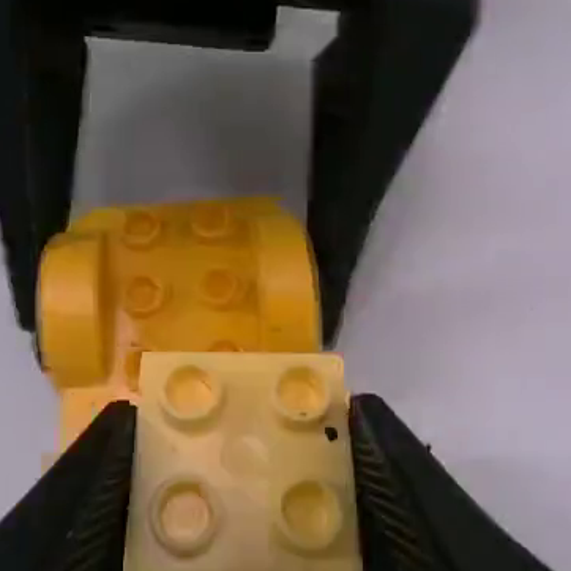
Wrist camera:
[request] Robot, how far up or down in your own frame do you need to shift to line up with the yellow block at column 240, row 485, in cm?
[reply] down: 0.2
